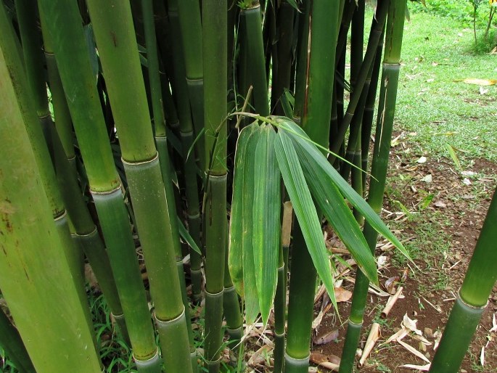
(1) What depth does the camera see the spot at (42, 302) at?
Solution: The depth of the spot at (42, 302) is 97 cm.
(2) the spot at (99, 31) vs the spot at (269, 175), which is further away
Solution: Depth comparison of the spot at (99, 31) and the spot at (269, 175): the farther is the spot at (269, 175).
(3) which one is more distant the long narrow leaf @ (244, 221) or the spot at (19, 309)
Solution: Of the long narrow leaf @ (244, 221) and the spot at (19, 309), the camera is farther from the long narrow leaf @ (244, 221).
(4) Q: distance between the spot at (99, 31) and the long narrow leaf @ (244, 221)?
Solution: Taking depth into account, the spot at (99, 31) and the long narrow leaf @ (244, 221) are 39 cm apart.
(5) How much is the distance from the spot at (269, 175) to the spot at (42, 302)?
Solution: The spot at (269, 175) and the spot at (42, 302) sit about 41 cm from each other.
